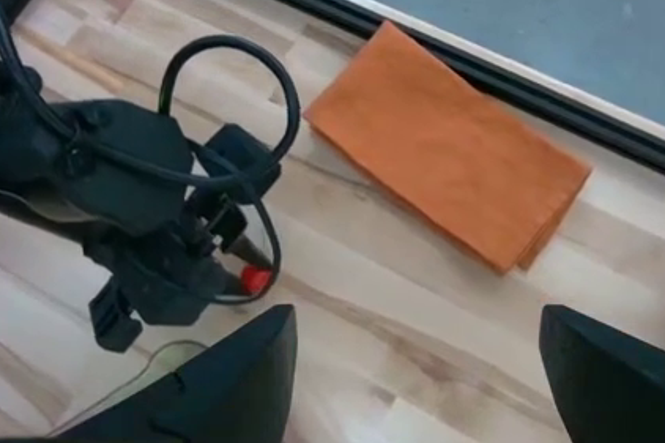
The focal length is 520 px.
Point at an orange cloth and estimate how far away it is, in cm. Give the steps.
Pixel: (426, 133)
Endpoints: (343, 74), (556, 228)
Size in pixels = √((556 − 343)² + (228 − 74)²) = 263 px
Actual size ≈ 22.9 cm
Distance from the camera = focal length × actual size / size in pixels = 520 × 22.9 / 263 = 45.3 cm
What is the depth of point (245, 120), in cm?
48.4
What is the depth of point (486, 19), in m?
1.456
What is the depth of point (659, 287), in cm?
42.5
